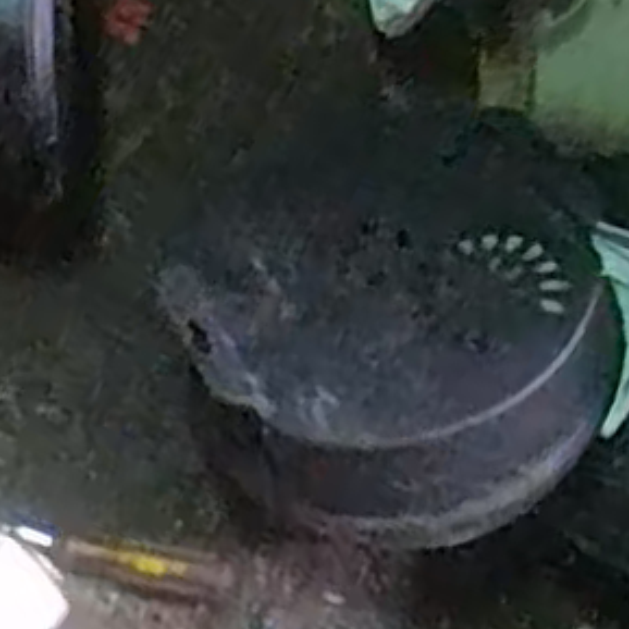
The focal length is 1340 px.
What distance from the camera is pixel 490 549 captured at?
0.57 meters

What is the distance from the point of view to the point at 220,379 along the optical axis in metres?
0.47

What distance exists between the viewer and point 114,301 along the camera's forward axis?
1.907 ft

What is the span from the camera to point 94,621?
0.55 m

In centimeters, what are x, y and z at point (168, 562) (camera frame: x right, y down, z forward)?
(-5.8, 9.9, 53.8)

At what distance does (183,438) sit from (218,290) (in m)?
0.11

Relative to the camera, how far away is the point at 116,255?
57.8cm

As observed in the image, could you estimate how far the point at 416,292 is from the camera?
0.49 meters

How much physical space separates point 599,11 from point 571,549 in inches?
8.75

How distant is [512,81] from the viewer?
0.58 metres

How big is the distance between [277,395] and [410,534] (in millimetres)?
72

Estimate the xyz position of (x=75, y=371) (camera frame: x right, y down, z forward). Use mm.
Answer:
(-105, 25, 587)

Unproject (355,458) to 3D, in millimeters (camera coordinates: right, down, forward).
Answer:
(14, 49, 461)

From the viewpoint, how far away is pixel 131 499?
22.72 inches

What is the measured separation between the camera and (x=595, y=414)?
487 millimetres

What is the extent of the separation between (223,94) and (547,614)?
0.941 ft
